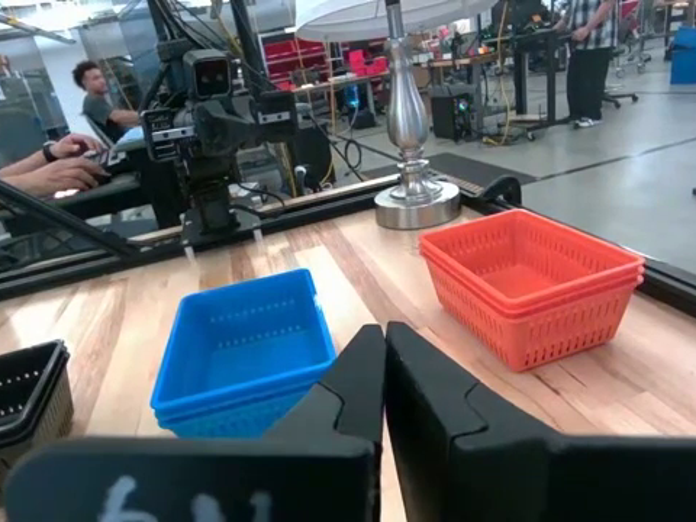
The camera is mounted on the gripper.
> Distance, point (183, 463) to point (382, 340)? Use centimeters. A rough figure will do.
~6 centimeters
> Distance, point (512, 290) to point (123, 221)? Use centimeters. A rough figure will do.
~96 centimeters
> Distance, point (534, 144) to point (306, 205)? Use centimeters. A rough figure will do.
~387 centimeters
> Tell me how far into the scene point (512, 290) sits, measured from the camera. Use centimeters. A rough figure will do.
~44 centimeters
